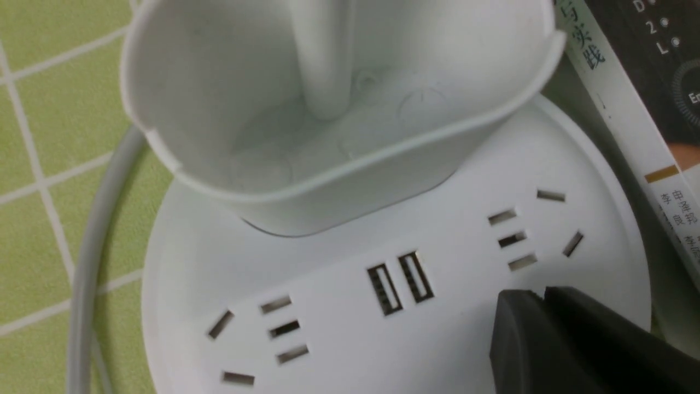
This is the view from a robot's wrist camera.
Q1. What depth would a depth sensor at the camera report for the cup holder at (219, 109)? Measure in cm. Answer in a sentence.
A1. From the lens, the cup holder at (219, 109) is about 11.1 cm away.

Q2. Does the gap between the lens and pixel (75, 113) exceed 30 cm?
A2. nope

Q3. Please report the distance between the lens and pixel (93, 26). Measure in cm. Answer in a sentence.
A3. Measured from the camera, pixel (93, 26) is 16.7 cm away.

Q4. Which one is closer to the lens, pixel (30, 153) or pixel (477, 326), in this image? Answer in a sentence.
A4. Of pixel (30, 153) and pixel (477, 326), the camera is closer to pixel (477, 326).

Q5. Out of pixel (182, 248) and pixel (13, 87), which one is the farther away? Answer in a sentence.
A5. From the camera's viewpoint, the farther of pixel (182, 248) and pixel (13, 87) is pixel (13, 87).

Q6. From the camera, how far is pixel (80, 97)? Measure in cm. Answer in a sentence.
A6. Pixel (80, 97) sits 16.3 cm from the camera.

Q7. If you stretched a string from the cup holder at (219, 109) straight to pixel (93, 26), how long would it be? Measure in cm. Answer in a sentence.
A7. The cup holder at (219, 109) and pixel (93, 26) are 8.8 cm apart.

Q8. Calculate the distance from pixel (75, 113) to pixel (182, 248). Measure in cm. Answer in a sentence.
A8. The distance from pixel (75, 113) to pixel (182, 248) is 7.1 cm.

